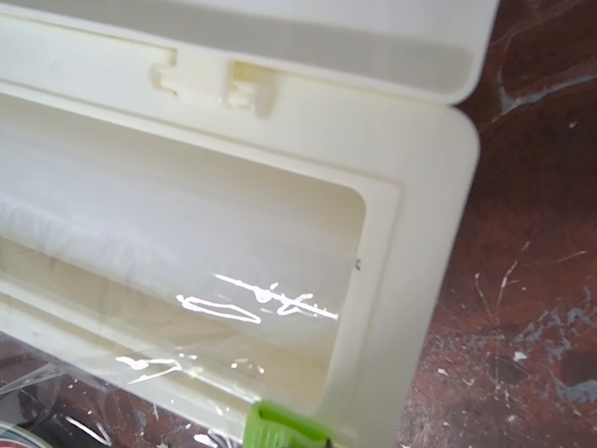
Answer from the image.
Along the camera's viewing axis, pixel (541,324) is 15.2 cm out.
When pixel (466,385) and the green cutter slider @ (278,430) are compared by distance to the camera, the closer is the green cutter slider @ (278,430).
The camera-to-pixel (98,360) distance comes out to 11.8 cm.
